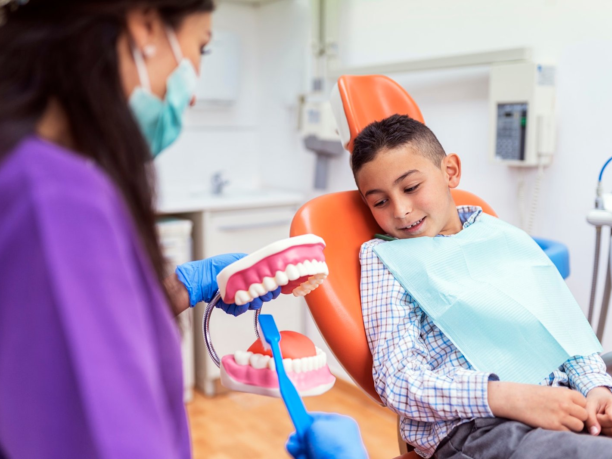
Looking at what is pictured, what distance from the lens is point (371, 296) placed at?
1290mm

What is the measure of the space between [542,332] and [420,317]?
241 mm

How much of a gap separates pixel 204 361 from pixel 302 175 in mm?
1030

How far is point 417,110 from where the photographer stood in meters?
1.58

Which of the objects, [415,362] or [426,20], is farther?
[426,20]

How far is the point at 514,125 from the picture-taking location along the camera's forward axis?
2014mm

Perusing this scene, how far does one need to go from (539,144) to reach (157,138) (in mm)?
1503

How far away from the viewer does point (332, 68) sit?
280 cm

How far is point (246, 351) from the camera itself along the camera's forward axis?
3.30ft

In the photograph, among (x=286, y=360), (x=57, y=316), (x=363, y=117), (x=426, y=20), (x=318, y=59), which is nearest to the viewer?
(x=57, y=316)

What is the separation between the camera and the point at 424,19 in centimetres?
242

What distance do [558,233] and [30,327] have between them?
6.06 feet

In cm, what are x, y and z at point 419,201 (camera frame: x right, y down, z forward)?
(24, -6, 133)

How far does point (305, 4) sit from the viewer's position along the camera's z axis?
3.00 metres

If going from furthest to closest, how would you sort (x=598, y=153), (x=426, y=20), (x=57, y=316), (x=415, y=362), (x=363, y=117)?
1. (x=426, y=20)
2. (x=598, y=153)
3. (x=363, y=117)
4. (x=415, y=362)
5. (x=57, y=316)

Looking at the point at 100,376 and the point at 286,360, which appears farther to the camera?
the point at 286,360

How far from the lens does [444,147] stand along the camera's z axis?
2.42 meters

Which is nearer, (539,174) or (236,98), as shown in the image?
(539,174)

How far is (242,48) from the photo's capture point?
330 cm

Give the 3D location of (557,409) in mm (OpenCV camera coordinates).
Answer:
(424, 303, 1043)

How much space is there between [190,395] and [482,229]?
1877mm

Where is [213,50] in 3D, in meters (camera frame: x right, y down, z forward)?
(-0.45, -0.88, 3.03)
